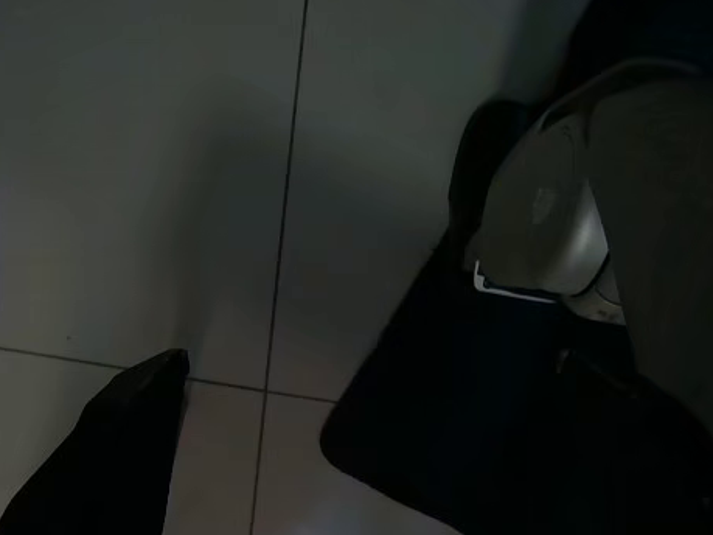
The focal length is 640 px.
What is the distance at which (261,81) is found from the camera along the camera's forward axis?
58.4 centimetres

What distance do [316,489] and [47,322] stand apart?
0.354m

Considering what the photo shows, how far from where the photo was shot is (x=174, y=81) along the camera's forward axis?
1.925 ft

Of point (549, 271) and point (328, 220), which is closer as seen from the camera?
point (549, 271)

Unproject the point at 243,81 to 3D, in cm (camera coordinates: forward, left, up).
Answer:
(58.4, 10.4, 17.0)

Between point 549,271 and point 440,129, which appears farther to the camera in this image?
point 440,129

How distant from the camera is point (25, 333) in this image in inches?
26.75

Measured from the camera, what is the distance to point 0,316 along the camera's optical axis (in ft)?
2.211

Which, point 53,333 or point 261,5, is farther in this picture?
point 53,333

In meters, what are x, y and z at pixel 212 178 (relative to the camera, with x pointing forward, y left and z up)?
(0.614, 0.140, 0.087)

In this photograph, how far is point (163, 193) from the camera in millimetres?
622

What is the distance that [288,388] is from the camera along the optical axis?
685 mm

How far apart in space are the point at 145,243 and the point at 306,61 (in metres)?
0.241

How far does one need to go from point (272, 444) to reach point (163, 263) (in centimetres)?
23.7

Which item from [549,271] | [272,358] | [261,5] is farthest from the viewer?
[272,358]

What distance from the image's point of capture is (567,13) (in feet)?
1.820

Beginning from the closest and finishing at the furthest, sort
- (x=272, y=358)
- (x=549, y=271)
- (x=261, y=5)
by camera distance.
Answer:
(x=549, y=271) → (x=261, y=5) → (x=272, y=358)

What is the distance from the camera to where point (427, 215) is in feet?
2.025

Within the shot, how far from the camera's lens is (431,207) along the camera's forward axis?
2.018 ft

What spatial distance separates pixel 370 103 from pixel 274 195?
0.126m

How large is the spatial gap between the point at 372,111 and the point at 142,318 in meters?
0.322

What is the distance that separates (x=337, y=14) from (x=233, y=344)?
13.43 inches

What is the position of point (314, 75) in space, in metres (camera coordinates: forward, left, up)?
(0.580, 0.038, 0.173)
